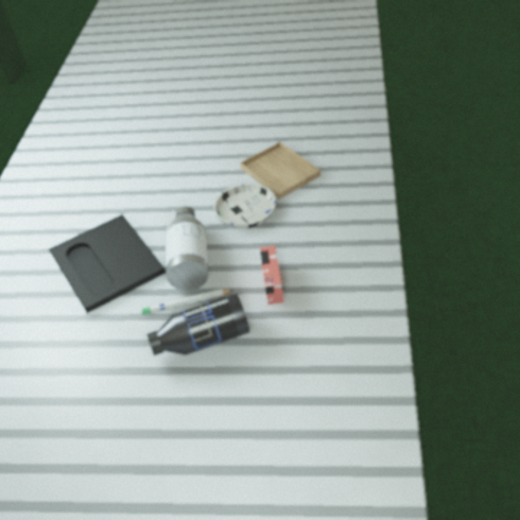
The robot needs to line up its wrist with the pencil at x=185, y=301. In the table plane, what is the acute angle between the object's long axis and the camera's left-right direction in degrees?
12
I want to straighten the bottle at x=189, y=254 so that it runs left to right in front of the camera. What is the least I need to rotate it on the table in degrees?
84
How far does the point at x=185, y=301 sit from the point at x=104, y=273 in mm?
142
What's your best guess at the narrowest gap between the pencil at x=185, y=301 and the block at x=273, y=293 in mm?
44
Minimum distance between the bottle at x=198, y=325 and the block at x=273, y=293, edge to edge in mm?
38
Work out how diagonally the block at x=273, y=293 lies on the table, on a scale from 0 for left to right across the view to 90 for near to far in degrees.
85
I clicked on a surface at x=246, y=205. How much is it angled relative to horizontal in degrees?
0
